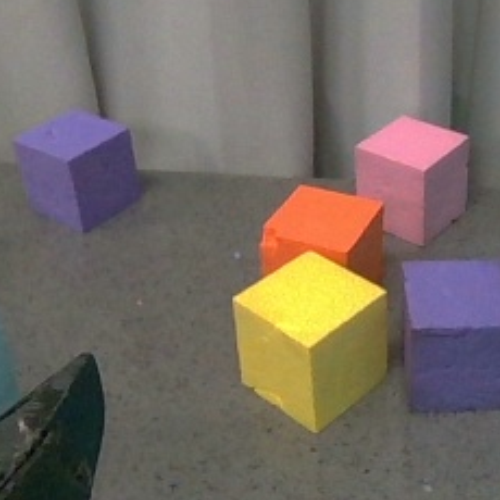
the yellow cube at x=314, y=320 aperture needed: 0.09 meters
